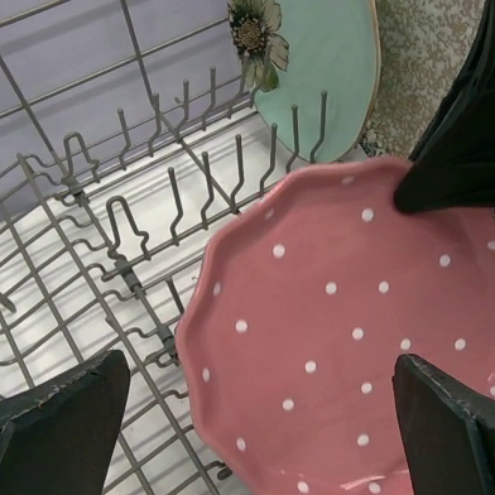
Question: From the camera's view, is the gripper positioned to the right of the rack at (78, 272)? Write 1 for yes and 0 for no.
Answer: 1

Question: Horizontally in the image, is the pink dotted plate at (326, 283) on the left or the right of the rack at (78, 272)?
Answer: Right

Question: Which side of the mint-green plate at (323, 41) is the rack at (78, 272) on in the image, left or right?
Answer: Left

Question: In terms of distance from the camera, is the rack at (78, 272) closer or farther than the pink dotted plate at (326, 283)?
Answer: Farther

